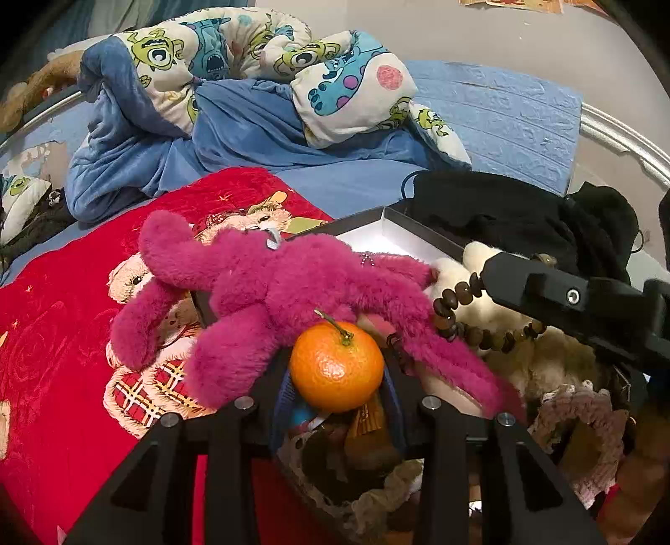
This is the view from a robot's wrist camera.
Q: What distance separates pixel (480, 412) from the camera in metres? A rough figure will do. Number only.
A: 0.10
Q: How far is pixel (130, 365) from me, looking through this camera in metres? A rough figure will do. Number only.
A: 0.14
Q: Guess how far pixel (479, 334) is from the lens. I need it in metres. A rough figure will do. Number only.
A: 0.12
